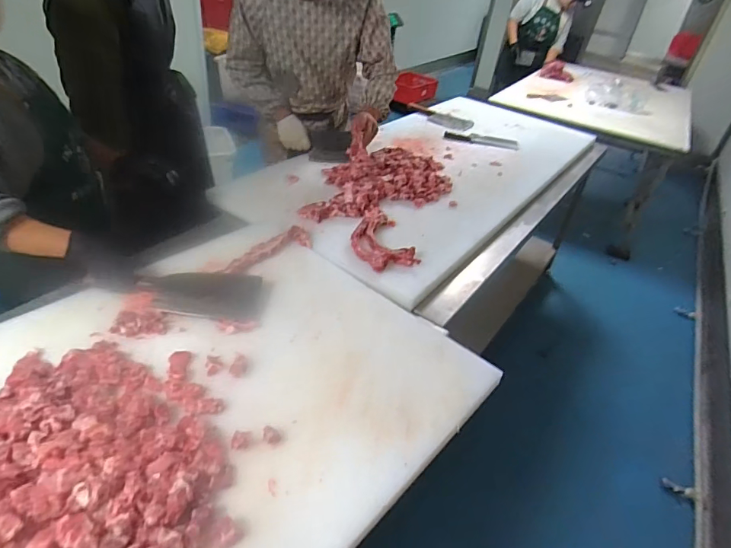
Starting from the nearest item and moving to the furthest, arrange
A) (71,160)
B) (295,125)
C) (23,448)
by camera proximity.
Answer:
1. (23,448)
2. (71,160)
3. (295,125)

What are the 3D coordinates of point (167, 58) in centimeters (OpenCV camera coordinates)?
(-58.6, -64.0, 135.5)

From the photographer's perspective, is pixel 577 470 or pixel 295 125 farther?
pixel 577 470

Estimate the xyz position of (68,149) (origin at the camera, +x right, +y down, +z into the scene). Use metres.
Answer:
(-0.673, -0.282, 1.034)

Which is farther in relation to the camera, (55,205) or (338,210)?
(338,210)

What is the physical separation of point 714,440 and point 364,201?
4.940ft

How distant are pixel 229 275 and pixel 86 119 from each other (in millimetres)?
616

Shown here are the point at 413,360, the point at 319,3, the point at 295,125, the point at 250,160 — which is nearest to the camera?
the point at 413,360

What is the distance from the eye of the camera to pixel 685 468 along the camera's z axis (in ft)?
5.254

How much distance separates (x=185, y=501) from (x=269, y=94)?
1256 mm

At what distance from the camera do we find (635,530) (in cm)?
157.0

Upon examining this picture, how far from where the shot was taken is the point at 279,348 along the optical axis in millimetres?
925

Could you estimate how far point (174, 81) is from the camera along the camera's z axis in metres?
1.431

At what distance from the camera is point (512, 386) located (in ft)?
6.803

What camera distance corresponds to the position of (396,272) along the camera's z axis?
46.15 inches

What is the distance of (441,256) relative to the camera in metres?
1.266

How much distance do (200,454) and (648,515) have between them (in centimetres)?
160.1

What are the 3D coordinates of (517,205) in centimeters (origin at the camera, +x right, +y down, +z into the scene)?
(50.8, -23.1, 152.9)

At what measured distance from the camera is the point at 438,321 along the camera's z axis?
111.7 cm

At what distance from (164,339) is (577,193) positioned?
6.725ft

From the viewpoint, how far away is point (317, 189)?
145.9 centimetres

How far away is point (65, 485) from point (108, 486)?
0.052 metres

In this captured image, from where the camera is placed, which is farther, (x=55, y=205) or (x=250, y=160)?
(x=250, y=160)
